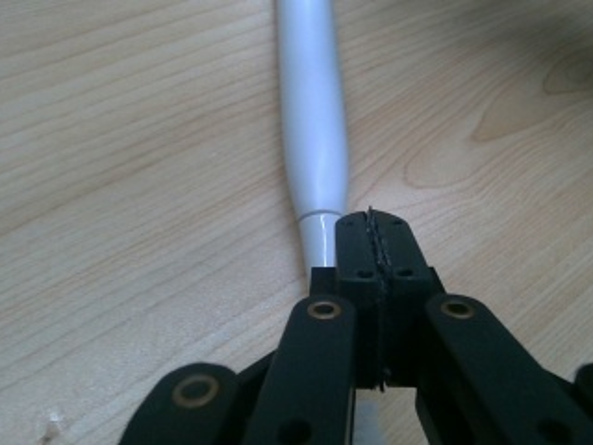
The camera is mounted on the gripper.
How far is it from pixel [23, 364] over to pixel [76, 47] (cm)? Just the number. 12.6
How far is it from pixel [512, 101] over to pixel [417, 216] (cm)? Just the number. 8.5
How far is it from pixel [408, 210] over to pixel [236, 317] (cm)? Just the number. 7.6
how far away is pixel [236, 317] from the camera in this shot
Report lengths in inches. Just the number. 5.2
